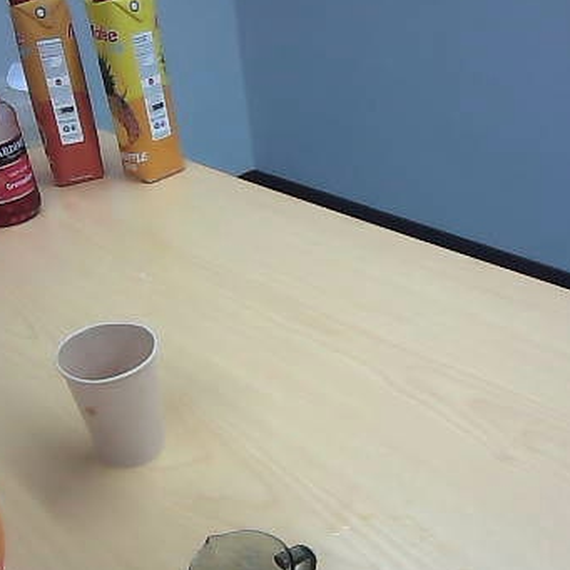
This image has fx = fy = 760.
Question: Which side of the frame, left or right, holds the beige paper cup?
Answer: Left.

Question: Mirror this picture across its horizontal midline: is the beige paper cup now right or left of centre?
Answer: Left.

